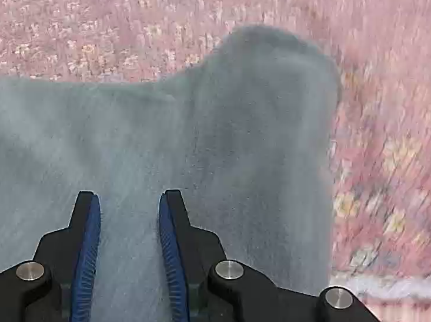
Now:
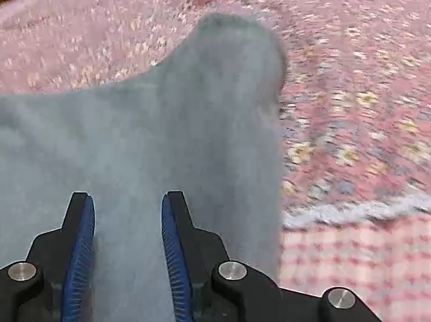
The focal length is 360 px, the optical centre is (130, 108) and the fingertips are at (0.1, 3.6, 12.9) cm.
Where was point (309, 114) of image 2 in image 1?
[352, 156]
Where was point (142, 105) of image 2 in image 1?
[167, 119]
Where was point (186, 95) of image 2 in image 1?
[224, 119]
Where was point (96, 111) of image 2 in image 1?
[110, 113]
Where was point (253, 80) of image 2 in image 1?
[308, 119]
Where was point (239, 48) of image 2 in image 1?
[295, 78]
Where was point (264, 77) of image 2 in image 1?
[325, 116]
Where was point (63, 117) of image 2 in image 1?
[67, 112]
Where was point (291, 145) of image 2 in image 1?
[336, 195]
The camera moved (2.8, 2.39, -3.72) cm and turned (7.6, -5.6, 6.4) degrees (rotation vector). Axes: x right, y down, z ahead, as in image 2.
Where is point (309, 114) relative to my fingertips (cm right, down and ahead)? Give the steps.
Match in image 1: (352, 156)
Lens distortion: too large to triangulate
Estimated depth ≈ 15.2 cm
Right of the camera ≈ 8.3 cm
Down from the camera ≈ 0.3 cm
Offset = (right, down, depth) − fingertips = (8.3, 0.3, 15.2) − (0.1, 3.6, 12.9) = (8.2, -3.3, 2.3) cm
If I closed now, would that point be between the fingertips? no
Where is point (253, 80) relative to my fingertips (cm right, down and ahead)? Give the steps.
Match in image 1: (308, 119)
Lens distortion: too large to triangulate
Estimated depth ≈ 15.4 cm
Right of the camera ≈ 5.5 cm
Down from the camera ≈ -1.3 cm
Offset = (right, down, depth) − fingertips = (5.5, -1.3, 15.4) − (0.1, 3.6, 12.9) = (5.4, -4.9, 2.5) cm
If I closed now, would that point be between the fingertips? no
